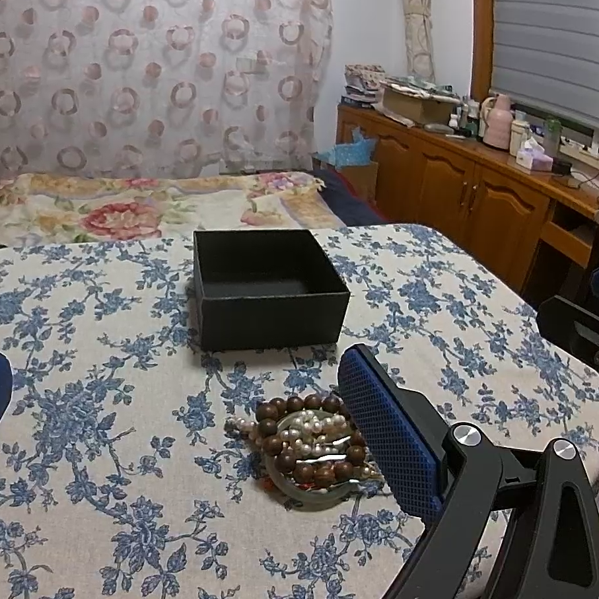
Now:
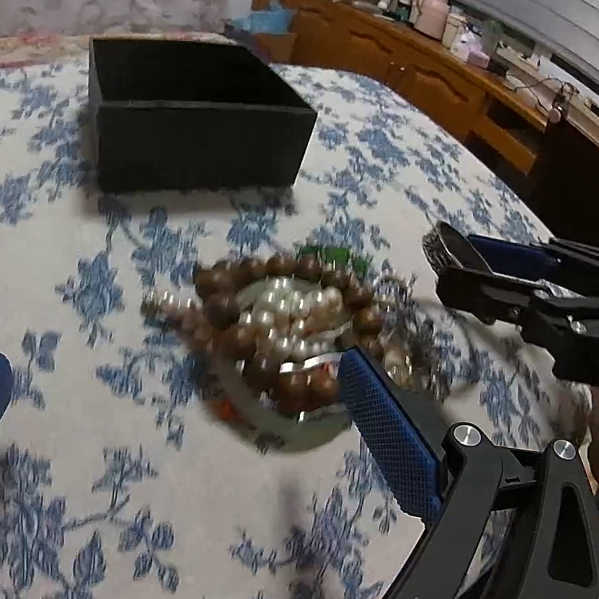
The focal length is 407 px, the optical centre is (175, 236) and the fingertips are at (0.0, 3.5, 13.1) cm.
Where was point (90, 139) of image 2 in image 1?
[195, 311]
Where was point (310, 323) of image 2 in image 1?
[327, 436]
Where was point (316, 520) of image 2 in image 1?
[315, 551]
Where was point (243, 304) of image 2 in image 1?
[283, 425]
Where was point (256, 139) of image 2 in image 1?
[308, 315]
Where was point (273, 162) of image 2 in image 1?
[321, 329]
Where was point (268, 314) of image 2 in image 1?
[296, 430]
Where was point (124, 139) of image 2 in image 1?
[218, 319]
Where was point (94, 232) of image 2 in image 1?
[197, 378]
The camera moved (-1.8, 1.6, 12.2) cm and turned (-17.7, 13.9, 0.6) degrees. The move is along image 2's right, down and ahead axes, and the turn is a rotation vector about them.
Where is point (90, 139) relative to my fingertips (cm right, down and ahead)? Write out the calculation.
Same point in image 1: (195, 311)
Lens distortion: too large to triangulate
Estimated depth ≈ 27.4 cm
Right of the camera ≈ -6.0 cm
Down from the camera ≈ -6.8 cm
Offset = (right, down, depth) − fingertips = (-6.0, -6.8, 27.4) − (0.0, 3.5, 13.1) = (-6.0, -10.3, 14.3) cm
Between the fingers? no
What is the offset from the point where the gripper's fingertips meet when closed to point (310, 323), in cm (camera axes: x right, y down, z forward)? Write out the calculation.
Same point in image 1: (327, 436)
Lens distortion: too large to triangulate
Estimated depth ≈ 15.5 cm
Right of the camera ≈ 5.4 cm
Down from the camera ≈ 3.5 cm
Offset = (right, down, depth) − fingertips = (5.4, 3.5, 15.5) − (0.0, 3.5, 13.1) = (5.4, 0.0, 2.4) cm
Between the fingers? no
